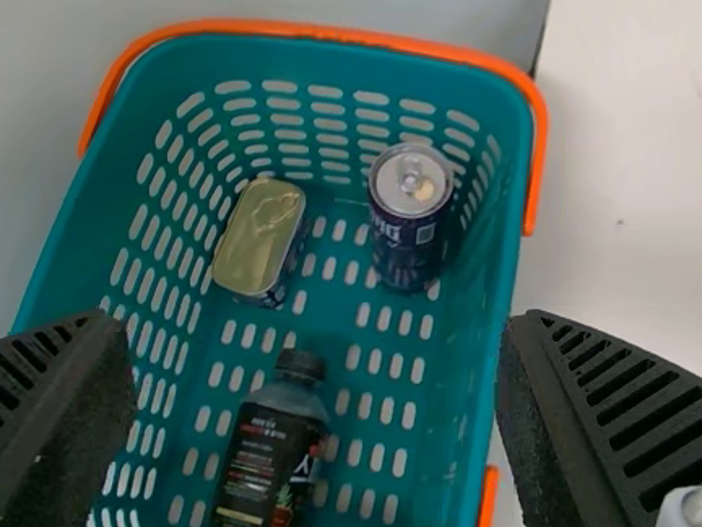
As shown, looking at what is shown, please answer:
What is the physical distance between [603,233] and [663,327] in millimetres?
68

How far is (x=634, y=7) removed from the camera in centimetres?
45.7

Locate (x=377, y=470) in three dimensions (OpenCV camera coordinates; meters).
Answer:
(0.021, 0.162, 0.494)

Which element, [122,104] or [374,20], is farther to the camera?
[374,20]

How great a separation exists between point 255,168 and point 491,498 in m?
0.351

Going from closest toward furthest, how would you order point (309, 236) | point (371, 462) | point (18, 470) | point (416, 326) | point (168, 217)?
point (18, 470) < point (168, 217) < point (371, 462) < point (416, 326) < point (309, 236)

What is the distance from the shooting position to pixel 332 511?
1.590ft

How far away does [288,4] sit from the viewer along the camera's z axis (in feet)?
1.983

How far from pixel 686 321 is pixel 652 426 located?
330 millimetres

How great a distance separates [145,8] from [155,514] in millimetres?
410

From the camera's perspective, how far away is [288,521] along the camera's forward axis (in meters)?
0.428

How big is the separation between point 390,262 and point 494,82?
0.153 metres

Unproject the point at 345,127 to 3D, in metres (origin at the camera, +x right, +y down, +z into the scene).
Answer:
(-0.004, -0.105, 0.491)

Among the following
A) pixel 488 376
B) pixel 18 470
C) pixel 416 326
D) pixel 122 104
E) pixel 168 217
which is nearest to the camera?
pixel 18 470

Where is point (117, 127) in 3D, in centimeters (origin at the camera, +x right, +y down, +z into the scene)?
(-14.3, -8.3, 39.1)

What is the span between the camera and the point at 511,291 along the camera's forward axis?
1.061 feet

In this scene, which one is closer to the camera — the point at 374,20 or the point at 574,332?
the point at 574,332

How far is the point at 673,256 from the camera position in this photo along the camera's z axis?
390mm

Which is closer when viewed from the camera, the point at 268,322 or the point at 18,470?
the point at 18,470

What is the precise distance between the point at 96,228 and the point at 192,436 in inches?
8.25

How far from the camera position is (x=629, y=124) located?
42.5 centimetres

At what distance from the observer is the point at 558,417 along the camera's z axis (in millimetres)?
90

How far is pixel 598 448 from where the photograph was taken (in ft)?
0.270
